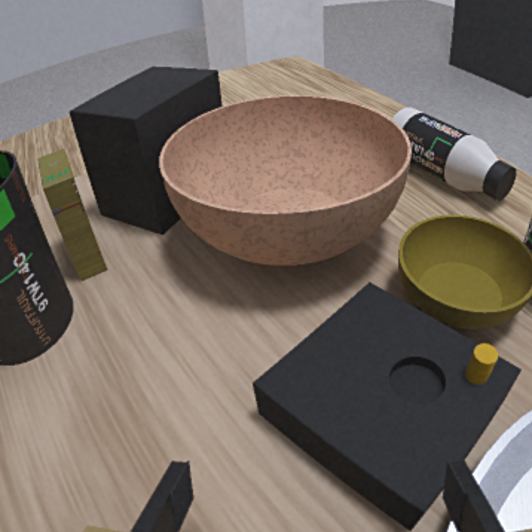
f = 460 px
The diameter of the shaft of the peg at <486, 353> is 0.01 metres.
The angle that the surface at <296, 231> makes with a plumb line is 6°.
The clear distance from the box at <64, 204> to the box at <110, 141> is 0.02 metres.
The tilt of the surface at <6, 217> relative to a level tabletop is 89°.
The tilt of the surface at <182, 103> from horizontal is 90°.
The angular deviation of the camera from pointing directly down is 48°.
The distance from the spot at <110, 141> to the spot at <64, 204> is 0.06 metres.
